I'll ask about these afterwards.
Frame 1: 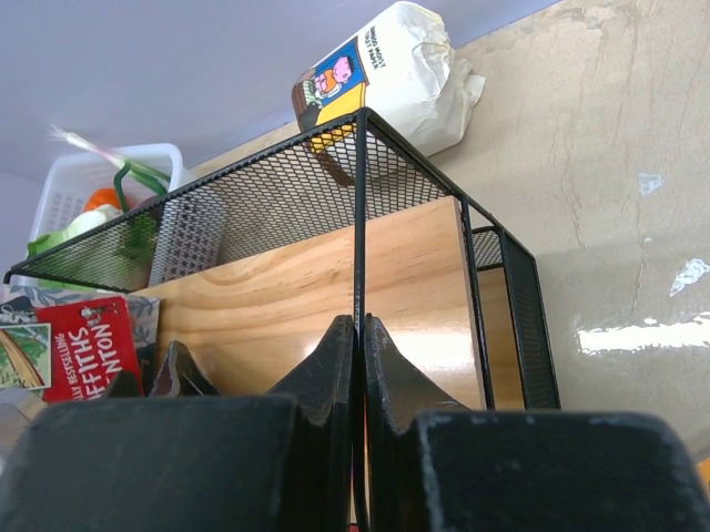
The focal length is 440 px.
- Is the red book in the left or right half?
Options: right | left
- left
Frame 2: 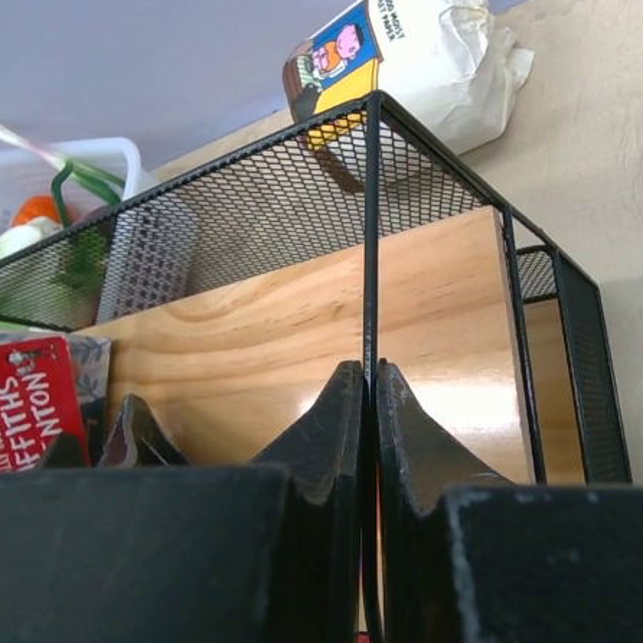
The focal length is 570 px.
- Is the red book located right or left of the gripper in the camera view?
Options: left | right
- left
